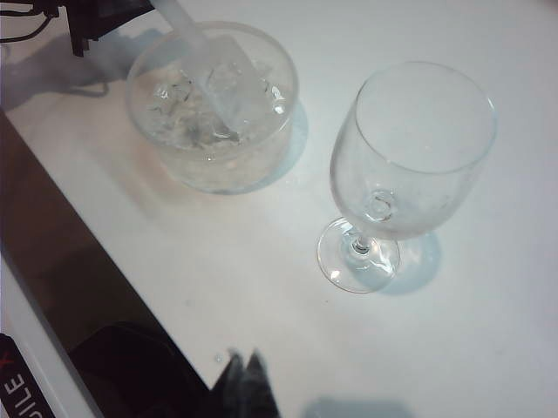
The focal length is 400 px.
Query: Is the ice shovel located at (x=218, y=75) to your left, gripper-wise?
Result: Yes
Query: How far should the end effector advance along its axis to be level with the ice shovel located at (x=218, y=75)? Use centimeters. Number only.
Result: 33
